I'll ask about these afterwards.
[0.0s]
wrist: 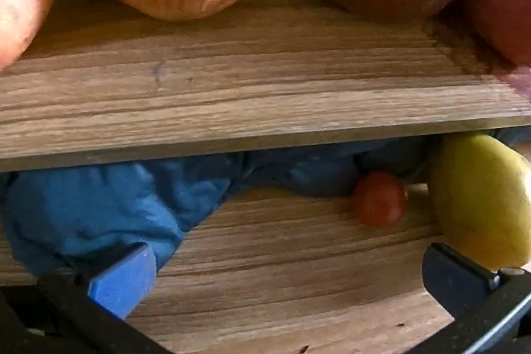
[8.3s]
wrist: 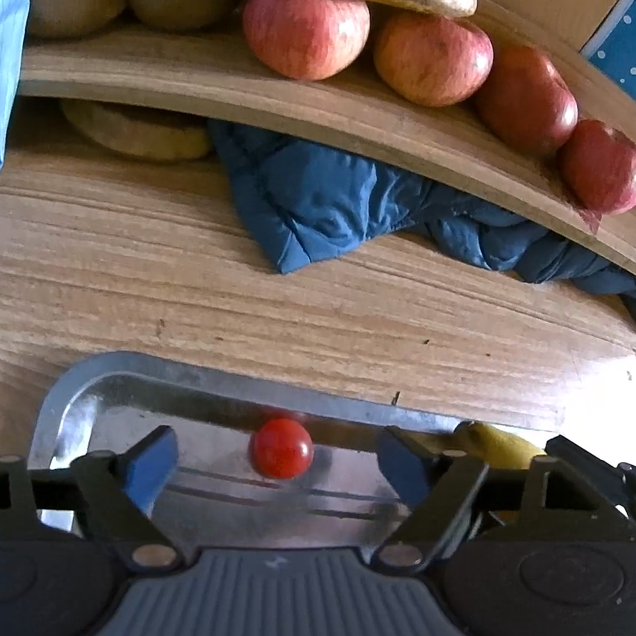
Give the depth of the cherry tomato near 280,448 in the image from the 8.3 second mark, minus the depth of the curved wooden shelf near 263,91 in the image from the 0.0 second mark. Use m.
0.039

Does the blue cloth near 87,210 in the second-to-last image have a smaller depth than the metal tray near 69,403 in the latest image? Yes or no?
yes

